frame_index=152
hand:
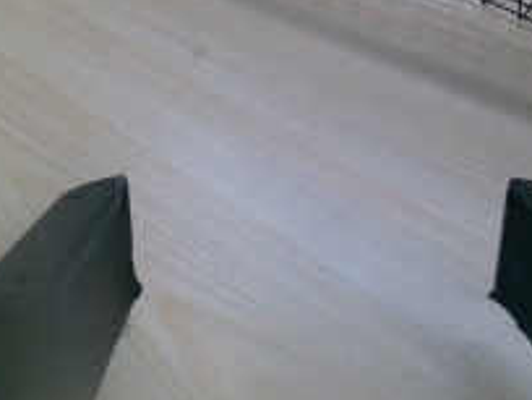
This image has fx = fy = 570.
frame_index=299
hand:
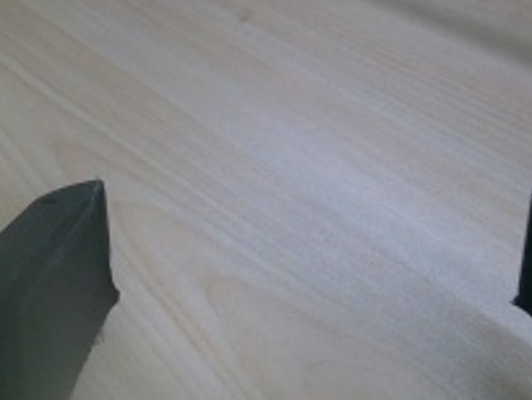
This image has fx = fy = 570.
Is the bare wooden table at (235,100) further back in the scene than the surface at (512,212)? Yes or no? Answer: yes
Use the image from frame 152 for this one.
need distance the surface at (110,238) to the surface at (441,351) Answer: roughly 92mm
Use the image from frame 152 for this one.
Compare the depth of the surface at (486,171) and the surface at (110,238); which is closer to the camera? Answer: the surface at (110,238)
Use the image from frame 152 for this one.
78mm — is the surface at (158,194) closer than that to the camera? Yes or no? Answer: no
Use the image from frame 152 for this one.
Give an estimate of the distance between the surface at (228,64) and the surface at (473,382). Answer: roughly 134mm
